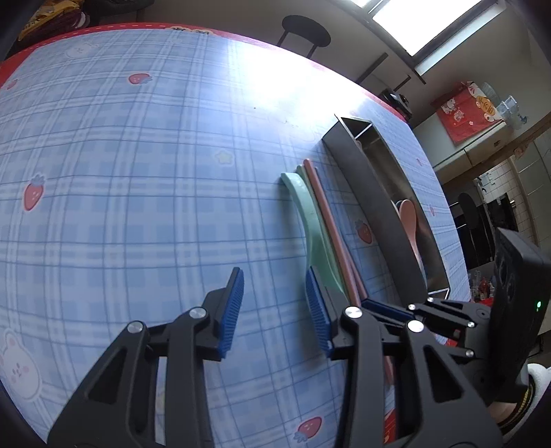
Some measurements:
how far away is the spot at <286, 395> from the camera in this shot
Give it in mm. around 120 mm
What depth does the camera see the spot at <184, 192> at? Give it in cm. around 14.4 cm
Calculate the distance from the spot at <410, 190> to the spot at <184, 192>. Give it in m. around 0.275 m
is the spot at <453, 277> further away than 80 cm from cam no
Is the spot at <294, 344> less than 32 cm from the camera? yes
